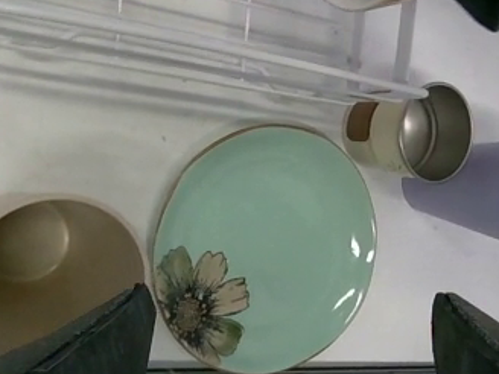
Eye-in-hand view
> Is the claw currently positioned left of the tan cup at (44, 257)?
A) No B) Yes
A
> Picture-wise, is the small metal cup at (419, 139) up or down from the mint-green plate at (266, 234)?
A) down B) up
B
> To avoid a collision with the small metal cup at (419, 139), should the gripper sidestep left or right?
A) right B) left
B
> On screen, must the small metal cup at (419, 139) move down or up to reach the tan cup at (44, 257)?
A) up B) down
B
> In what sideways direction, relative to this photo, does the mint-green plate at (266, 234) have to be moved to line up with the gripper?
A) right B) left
A
